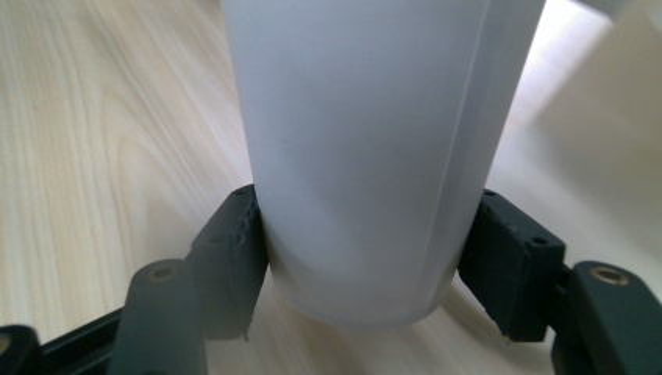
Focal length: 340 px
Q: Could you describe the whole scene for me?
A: Two black gripper fingers are on either side of a smooth, pale grey, cup-like object that narrows toward the bottom. Behind it is a light surface with a wood grain pattern, and the right side of the background is pale and blurred.
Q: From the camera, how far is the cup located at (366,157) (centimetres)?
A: Depth: 5.4 centimeters.
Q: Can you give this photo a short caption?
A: Black gripper holding a pale tapered container
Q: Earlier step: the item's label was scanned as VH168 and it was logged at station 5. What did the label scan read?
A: VH168
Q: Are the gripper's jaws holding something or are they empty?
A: They are holding a pale, tapered object between them.
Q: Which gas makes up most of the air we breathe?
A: Nitrogen
